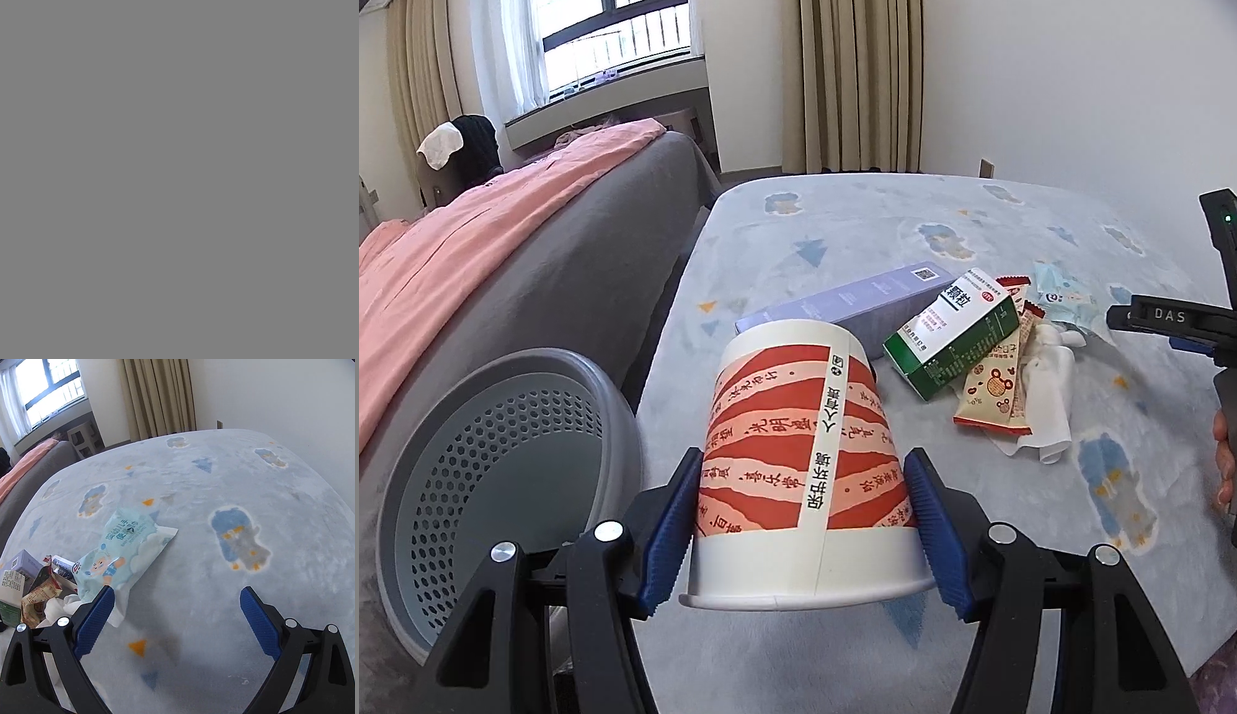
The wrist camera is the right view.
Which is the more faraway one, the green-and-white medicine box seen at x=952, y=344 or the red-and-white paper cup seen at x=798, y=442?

the green-and-white medicine box

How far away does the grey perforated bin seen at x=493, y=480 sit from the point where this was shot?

roughly 279mm

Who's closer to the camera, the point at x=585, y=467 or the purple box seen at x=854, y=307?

the purple box seen at x=854, y=307

